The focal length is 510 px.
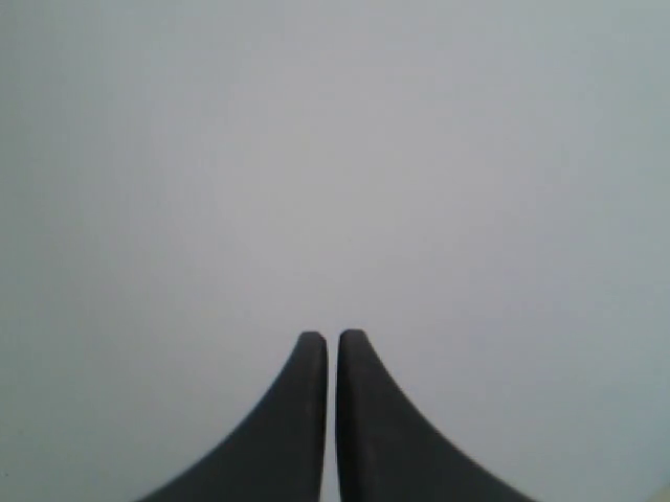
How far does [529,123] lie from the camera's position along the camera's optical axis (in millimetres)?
374

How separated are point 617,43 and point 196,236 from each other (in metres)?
0.333

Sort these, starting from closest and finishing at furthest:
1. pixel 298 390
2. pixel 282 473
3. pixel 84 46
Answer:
pixel 282 473 → pixel 298 390 → pixel 84 46

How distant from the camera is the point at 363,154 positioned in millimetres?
365

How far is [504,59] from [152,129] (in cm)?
25.4

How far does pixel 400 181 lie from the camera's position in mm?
366

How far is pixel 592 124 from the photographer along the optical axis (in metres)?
0.377

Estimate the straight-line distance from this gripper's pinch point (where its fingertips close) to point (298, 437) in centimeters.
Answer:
4.6

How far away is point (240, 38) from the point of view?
0.363 meters

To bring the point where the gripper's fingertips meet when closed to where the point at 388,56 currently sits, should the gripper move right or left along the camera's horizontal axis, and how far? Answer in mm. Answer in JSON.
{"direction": "right", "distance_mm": 41}

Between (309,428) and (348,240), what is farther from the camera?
(348,240)

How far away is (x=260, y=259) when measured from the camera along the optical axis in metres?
0.355

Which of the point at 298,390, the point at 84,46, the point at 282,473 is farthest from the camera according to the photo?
the point at 84,46

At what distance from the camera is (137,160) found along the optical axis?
35.3 centimetres

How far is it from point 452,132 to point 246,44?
158 millimetres

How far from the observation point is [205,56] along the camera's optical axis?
36.1 centimetres

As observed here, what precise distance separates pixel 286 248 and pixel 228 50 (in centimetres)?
14.4

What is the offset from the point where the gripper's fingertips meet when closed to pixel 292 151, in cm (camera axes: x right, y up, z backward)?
(-2.8, 8.7, -24.1)

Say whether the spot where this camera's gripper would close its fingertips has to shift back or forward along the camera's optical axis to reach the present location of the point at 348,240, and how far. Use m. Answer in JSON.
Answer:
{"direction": "forward", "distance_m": 0.240}

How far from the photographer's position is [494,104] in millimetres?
374

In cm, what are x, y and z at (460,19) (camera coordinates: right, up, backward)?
(9.2, 15.2, -37.5)

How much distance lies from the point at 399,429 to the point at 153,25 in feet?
1.170

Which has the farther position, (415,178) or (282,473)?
(415,178)

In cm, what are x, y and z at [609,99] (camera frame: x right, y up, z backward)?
(20.1, 9.4, -37.8)

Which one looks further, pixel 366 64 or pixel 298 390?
pixel 366 64

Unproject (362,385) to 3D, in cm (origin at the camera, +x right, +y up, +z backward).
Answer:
(0.5, -2.7, -9.0)

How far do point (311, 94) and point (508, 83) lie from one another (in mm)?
142
